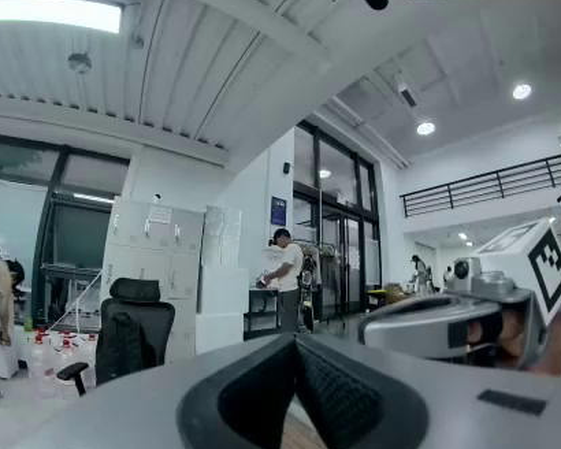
1. between point 449,252 and the dark bag at 121,349 which is further from camera
point 449,252
2. between point 211,86 and point 315,163 which is further from camera
point 315,163
3. between point 311,259 and point 453,147 which is further from camera
point 453,147
4. between point 441,237 and point 470,203 which is further from camera
point 441,237
